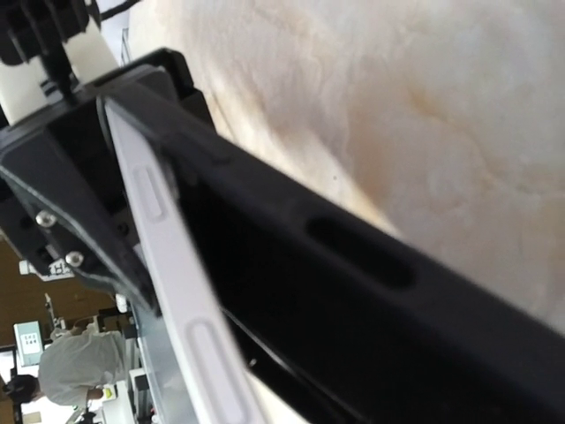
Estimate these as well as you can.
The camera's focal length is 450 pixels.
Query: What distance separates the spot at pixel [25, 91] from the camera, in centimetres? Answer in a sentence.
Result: Looking through the camera, the spot at pixel [25, 91] is about 16.2 cm away.
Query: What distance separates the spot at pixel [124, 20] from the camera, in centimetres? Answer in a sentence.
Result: Looking through the camera, the spot at pixel [124, 20] is about 64.2 cm away.
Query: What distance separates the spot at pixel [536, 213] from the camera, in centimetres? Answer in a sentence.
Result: Looking through the camera, the spot at pixel [536, 213] is about 10.2 cm away.
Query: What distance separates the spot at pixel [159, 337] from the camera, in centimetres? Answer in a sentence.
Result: Looking through the camera, the spot at pixel [159, 337] is about 62.0 cm away.
